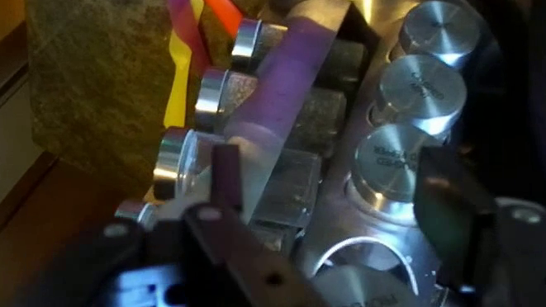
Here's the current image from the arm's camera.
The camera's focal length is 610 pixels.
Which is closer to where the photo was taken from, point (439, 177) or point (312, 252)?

point (439, 177)

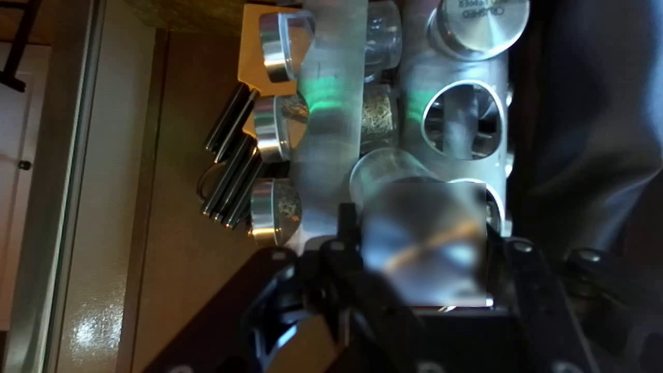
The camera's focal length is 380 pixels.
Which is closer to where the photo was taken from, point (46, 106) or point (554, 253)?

point (554, 253)

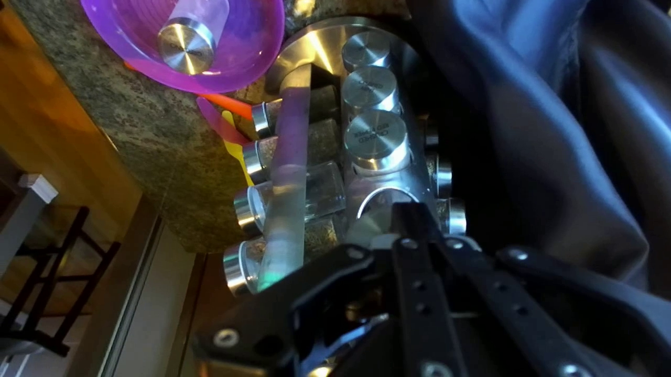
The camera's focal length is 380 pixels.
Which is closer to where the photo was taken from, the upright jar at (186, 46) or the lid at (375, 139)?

lid

